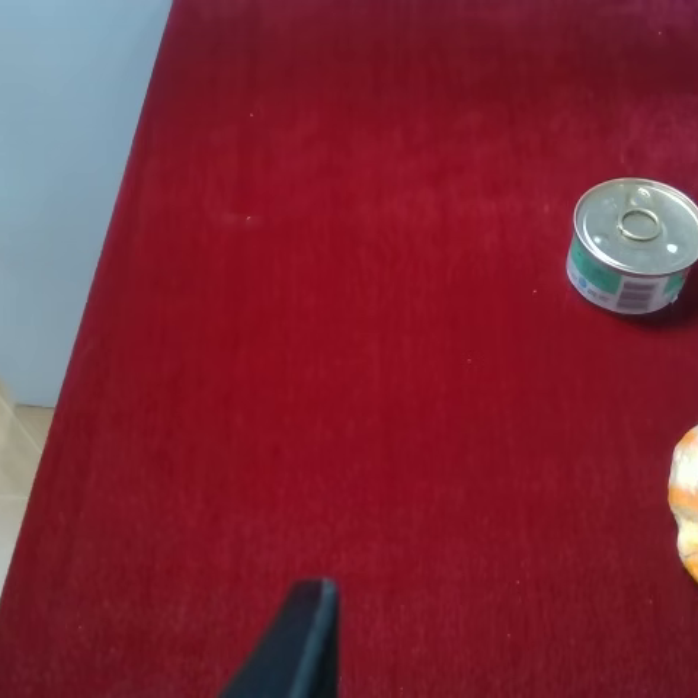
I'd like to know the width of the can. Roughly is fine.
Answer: ~6 cm
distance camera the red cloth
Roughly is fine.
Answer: ~43 cm
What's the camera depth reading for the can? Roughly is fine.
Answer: ~43 cm
